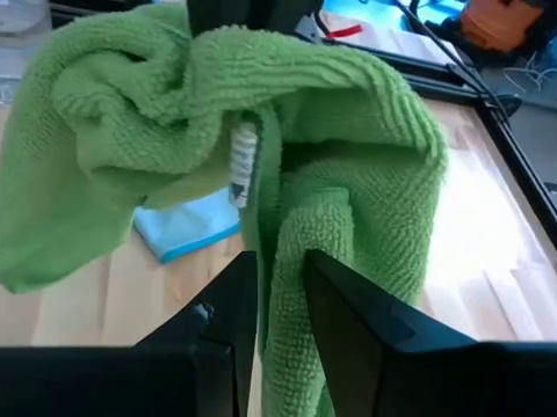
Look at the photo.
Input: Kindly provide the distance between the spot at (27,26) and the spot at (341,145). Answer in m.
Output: They're about 0.324 m apart.
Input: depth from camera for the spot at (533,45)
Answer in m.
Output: 2.782 m from the camera.
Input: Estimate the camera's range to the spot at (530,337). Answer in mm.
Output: I'd estimate 412 mm.
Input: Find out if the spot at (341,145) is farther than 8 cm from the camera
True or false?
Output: True.
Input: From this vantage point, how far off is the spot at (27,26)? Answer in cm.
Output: 29.8 cm, roughly.
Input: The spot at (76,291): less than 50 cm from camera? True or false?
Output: True.
